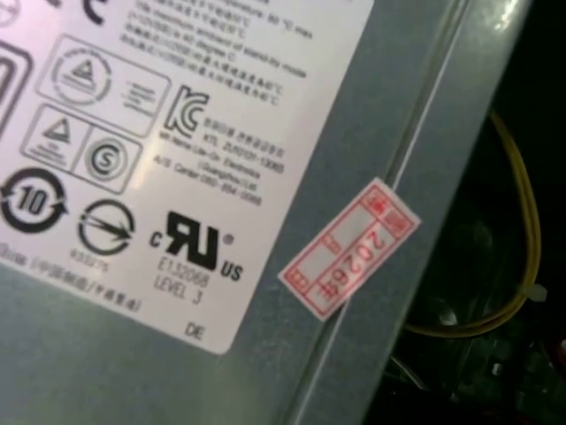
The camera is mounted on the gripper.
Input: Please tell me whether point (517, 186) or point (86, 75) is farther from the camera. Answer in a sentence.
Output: My answer is point (517, 186).
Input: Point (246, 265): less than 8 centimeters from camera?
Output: yes
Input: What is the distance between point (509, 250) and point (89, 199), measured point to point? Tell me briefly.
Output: About 21.0 centimeters apart.
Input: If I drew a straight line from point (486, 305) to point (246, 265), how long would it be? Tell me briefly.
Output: Somewhere around 19.4 centimeters.
